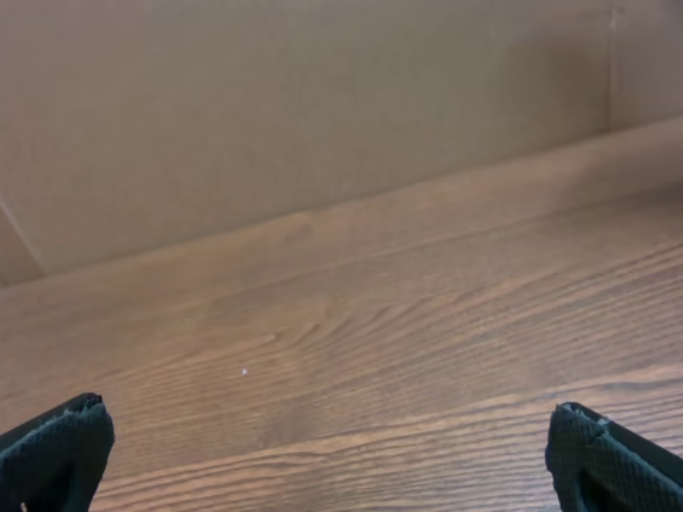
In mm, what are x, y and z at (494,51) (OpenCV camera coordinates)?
(180, -241, 547)

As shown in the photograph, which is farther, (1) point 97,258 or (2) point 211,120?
(1) point 97,258

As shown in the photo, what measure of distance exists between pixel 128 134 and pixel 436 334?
18.54 inches

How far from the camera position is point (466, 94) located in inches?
22.39

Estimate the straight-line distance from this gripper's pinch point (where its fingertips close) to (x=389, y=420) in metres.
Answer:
0.223

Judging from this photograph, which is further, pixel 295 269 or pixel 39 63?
pixel 39 63

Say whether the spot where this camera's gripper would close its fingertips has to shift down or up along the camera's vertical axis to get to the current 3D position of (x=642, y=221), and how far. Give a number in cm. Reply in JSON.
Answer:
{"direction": "up", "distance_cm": 6.6}

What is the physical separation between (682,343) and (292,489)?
263mm

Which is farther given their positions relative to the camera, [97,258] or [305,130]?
[97,258]

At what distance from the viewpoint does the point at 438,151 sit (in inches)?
23.72

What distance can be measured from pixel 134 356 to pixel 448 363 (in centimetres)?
29.4

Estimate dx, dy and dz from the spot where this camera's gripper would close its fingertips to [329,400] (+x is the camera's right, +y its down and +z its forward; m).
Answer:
(-0.006, 0.069, 0.234)

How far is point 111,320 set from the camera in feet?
1.666

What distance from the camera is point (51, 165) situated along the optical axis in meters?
0.611

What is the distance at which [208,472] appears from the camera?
300mm

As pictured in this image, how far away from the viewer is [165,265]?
599 millimetres

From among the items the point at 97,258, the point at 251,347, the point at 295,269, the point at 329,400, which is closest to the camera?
the point at 329,400

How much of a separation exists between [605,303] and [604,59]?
0.365 metres

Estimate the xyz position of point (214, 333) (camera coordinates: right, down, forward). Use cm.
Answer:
(-12.1, 7.4, 43.6)

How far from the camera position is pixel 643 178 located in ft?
1.594

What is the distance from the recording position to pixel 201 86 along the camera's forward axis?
1.835ft

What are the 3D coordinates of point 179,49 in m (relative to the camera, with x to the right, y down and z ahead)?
(-0.190, -0.244, 0.538)

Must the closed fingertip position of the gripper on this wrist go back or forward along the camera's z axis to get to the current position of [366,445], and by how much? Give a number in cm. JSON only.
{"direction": "forward", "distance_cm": 19.4}

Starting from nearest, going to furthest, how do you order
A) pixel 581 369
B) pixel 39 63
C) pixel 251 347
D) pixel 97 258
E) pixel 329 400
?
pixel 581 369
pixel 329 400
pixel 251 347
pixel 39 63
pixel 97 258

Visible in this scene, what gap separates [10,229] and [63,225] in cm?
8.3

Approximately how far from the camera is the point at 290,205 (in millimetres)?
637

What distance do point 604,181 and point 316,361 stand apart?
14.57 inches
